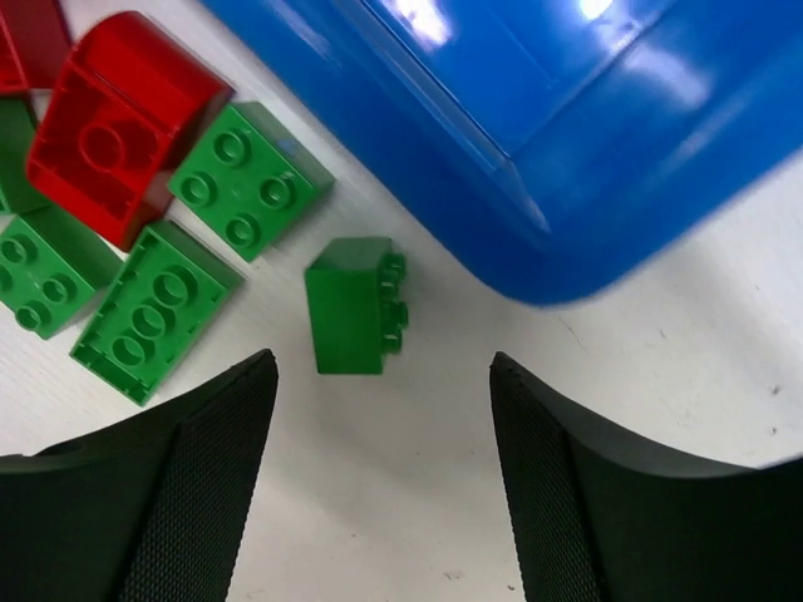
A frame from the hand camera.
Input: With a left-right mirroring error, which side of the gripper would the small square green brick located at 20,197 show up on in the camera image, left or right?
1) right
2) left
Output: 1) right
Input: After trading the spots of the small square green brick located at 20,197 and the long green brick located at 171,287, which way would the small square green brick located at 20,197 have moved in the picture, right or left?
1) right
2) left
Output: 1) right
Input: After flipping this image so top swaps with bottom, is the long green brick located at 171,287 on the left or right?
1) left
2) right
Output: 1) left
